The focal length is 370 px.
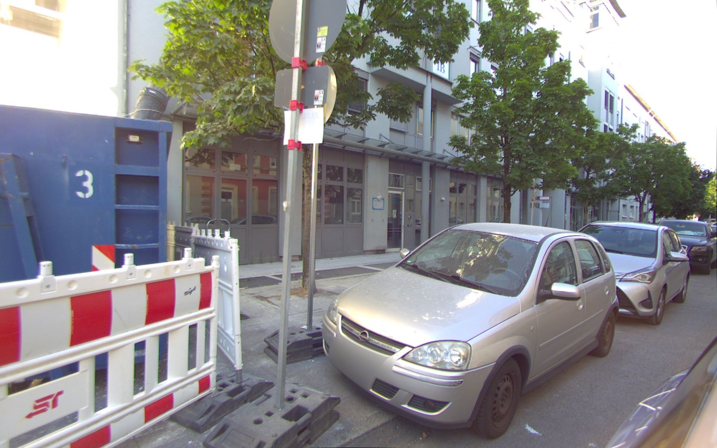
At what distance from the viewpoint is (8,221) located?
2.57 meters

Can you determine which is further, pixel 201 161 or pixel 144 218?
pixel 201 161

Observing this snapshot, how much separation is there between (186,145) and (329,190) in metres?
9.11

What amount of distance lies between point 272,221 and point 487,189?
16125mm

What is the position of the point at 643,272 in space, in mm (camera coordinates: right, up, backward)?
(4340, -757, -5548)

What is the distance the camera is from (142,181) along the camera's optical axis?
310cm

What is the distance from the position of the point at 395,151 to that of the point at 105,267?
10.2 m

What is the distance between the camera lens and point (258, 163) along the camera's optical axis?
15.6 metres

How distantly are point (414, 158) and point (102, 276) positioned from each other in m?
12.6

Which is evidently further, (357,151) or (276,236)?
(357,151)

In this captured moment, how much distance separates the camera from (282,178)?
420 inches

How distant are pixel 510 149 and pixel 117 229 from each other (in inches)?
383

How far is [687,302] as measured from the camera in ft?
23.5

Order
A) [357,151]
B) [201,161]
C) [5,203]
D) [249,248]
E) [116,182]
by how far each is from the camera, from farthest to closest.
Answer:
[201,161], [357,151], [249,248], [116,182], [5,203]

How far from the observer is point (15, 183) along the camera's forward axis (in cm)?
248

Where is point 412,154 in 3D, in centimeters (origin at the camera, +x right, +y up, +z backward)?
(203, 218, -1277)

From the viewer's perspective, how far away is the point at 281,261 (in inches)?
417

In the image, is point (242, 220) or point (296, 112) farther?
point (242, 220)

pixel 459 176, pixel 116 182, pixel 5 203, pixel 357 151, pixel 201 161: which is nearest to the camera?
pixel 5 203

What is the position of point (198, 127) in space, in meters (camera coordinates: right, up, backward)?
(-2.19, 1.25, -5.23)

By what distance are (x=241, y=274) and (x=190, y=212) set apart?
83.7 inches

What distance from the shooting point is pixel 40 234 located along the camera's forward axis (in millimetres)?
2680

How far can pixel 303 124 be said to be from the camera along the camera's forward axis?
93.6 inches
